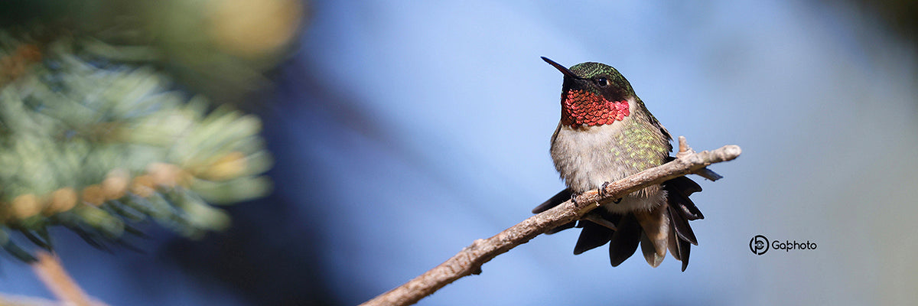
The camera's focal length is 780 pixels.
farther one between the surface at (26, 195) and the hummingbird: The hummingbird.
the surface at (646, 226) distance from lens: 0.221 m.
the surface at (103, 212) depth: 0.146 m.
real distance the hummingbird at pixel (611, 156) to the surface at (26, 195): 0.136 m.
the surface at (21, 115) camera depth: 0.151 m.
3D distance between the surface at (646, 226) and the surface at (21, 115): 0.158 m.
